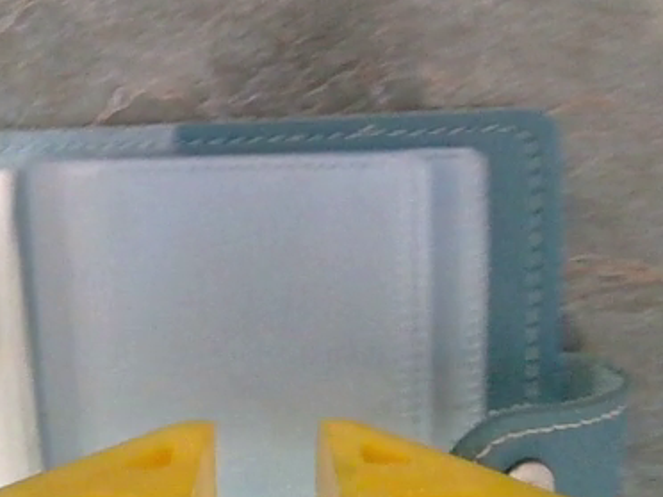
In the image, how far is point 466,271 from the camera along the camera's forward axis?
0.12m

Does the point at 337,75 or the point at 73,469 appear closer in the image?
the point at 73,469

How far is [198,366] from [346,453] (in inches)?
1.72

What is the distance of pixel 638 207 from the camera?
0.379ft

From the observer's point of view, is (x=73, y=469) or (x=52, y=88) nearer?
(x=73, y=469)

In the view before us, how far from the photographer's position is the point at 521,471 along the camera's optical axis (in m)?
0.11

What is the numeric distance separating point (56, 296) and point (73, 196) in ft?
0.06

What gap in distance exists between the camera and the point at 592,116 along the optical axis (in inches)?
4.40

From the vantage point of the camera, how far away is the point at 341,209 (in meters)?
0.11

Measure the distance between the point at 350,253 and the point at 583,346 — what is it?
42 millimetres

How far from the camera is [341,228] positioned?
11.4cm

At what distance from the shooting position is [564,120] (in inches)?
4.41

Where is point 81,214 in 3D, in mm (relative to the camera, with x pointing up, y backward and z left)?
(6, -112, 42)

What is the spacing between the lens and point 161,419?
0.396ft

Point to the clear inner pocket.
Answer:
(221, 285)

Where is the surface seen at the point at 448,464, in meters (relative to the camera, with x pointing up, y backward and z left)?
(-0.024, -0.080, -0.013)
